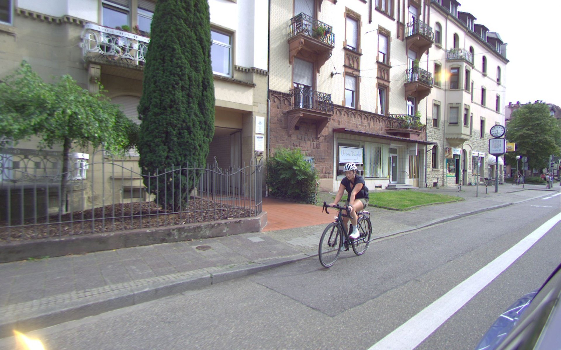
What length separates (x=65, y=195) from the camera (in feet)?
22.0

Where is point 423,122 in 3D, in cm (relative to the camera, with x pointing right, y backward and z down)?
(1179, -2338, -381)

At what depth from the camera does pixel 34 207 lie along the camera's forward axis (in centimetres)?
691

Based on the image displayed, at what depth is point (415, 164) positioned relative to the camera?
23393 millimetres

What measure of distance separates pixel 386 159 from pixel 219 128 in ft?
40.4

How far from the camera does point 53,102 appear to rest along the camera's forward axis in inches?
197

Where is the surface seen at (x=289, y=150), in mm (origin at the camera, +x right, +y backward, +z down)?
(525, -12471, -885)

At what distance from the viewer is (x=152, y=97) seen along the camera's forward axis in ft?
19.4

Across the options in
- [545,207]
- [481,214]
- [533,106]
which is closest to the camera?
[481,214]

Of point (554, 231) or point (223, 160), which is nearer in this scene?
point (554, 231)

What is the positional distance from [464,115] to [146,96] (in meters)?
28.0

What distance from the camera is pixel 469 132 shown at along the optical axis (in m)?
26.5

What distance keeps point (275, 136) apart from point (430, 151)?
16376 millimetres

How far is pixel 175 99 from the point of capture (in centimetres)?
594

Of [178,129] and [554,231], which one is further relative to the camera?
[554,231]

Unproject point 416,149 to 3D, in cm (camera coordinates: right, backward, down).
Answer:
(1050, -2180, -164)

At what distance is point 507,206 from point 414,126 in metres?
8.98

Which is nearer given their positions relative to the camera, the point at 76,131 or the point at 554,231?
the point at 76,131

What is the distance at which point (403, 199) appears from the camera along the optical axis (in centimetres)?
1267

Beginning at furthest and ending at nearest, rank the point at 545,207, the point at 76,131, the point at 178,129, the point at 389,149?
1. the point at 389,149
2. the point at 545,207
3. the point at 178,129
4. the point at 76,131

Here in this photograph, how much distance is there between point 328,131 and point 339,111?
1.47m

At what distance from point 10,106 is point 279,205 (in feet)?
25.5

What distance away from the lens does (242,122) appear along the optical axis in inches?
554
